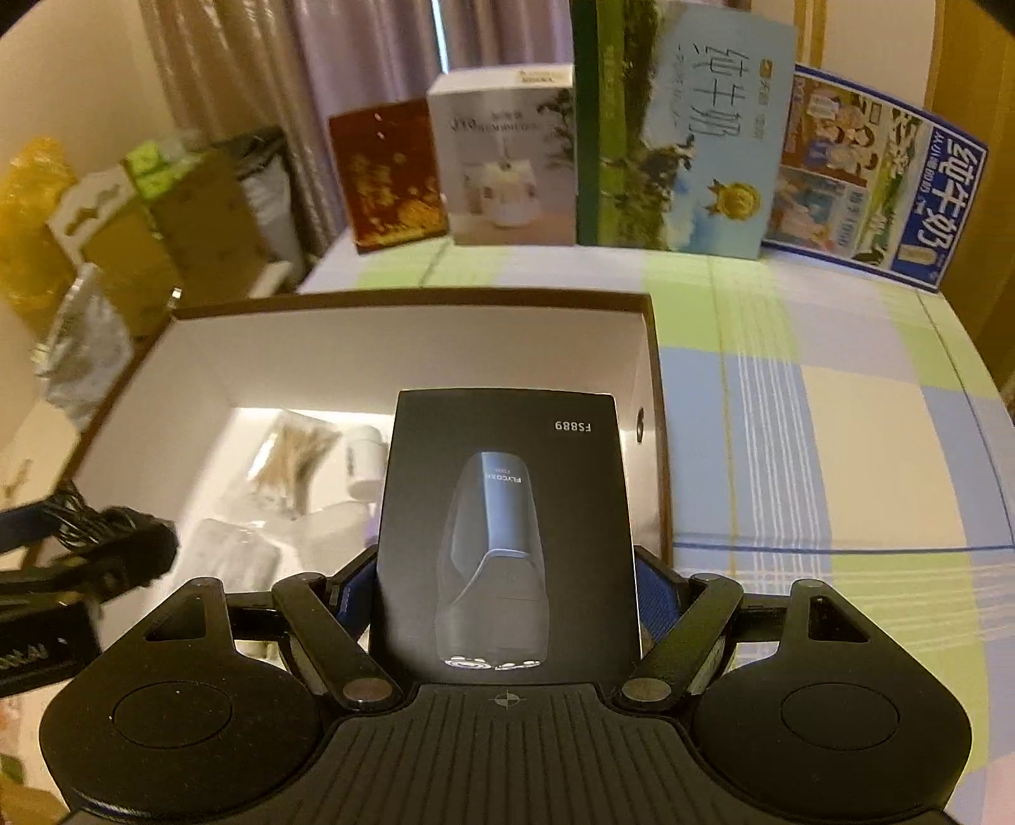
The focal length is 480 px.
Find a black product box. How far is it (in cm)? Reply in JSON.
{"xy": [505, 560], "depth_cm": 12.1}
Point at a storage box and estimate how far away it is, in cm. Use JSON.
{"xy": [502, 121], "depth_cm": 36.7}
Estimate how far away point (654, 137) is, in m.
0.356
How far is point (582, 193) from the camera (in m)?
0.421
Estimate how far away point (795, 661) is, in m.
0.057
